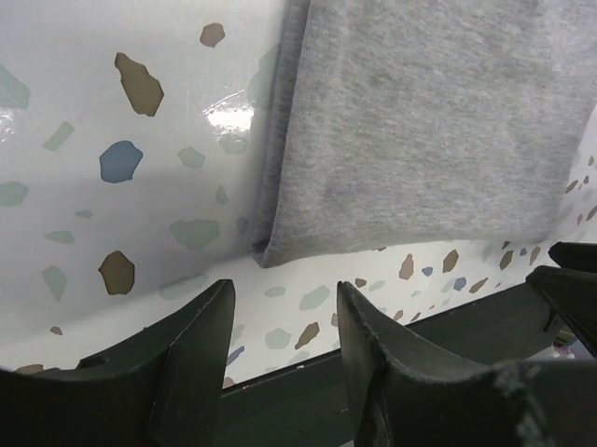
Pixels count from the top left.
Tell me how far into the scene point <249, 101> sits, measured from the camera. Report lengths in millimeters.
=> About 132 millimeters.
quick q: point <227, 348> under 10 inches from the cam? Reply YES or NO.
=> YES.
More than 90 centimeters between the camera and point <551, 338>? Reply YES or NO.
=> NO.
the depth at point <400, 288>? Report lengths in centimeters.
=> About 23.5 centimeters.
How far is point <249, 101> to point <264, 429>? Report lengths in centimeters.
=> About 20.4 centimeters.
